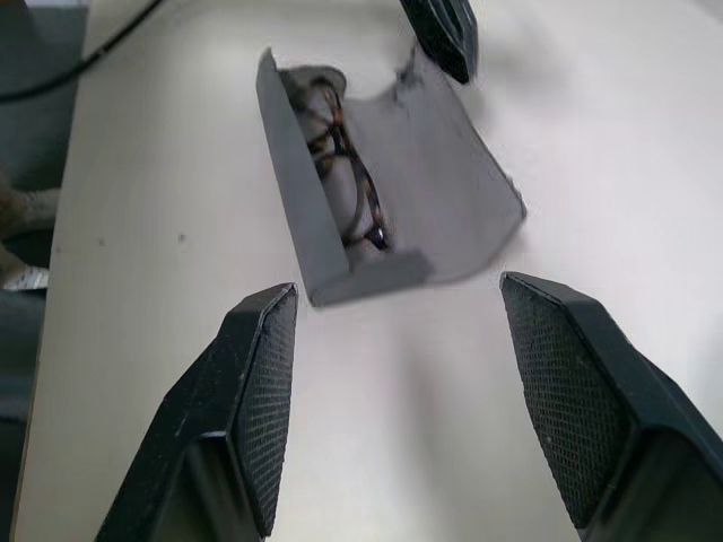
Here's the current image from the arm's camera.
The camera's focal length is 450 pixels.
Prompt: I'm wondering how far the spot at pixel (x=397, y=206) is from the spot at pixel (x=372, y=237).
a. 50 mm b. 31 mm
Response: b

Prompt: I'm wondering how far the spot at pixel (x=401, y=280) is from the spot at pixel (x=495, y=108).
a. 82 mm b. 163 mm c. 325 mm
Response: b

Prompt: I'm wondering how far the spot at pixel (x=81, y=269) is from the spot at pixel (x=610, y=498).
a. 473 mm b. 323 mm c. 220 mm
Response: c

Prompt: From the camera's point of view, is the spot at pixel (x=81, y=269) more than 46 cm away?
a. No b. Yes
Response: a

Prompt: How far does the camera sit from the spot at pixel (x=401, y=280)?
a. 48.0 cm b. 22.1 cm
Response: b

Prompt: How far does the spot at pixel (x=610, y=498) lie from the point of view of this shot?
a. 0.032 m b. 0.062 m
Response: b

